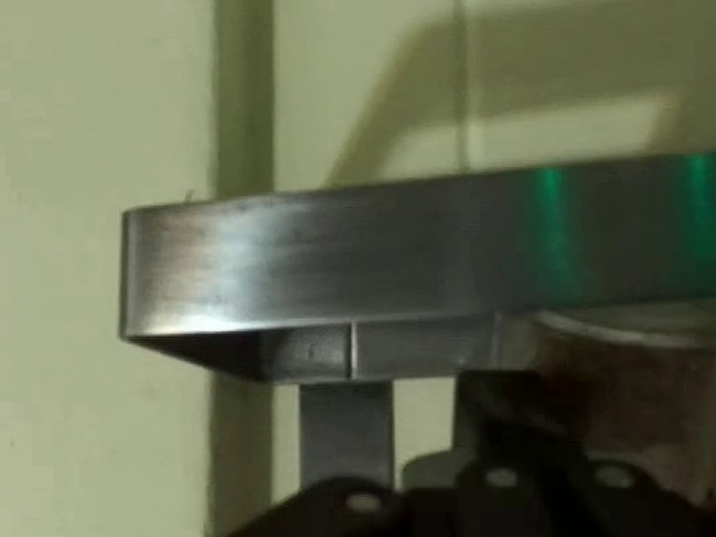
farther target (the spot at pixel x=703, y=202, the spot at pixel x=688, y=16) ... the spot at pixel x=688, y=16
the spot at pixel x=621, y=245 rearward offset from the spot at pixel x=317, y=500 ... 4.5cm
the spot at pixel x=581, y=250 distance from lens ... 16.4cm
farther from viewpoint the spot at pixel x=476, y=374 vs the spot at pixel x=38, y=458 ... the spot at pixel x=38, y=458
